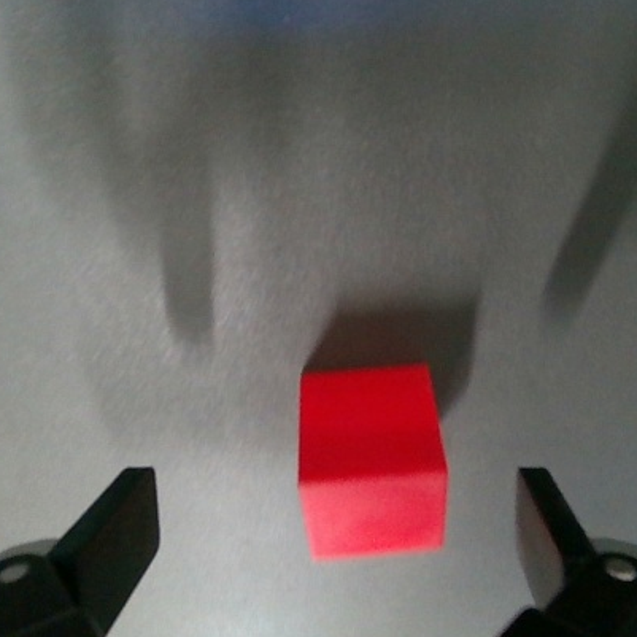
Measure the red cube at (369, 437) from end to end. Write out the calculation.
Physical span ~ 4.8 cm
Opposite edges: (363, 367), (380, 554)
Span in the image = sqrt((380 - 363)**2 + (554 - 367)**2) = 188 px
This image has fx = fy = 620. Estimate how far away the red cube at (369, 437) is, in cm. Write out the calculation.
Depth = focal length * physical span / span in the image = 620 * 4.8 / 188 = 15.8 cm
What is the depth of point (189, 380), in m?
0.168
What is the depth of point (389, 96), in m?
0.123
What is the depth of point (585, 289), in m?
0.157
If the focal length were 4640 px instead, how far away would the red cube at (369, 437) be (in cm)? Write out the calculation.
Depth = focal length * physical span / span in the image = 4640 * 4.8 / 188 = 118.5 cm
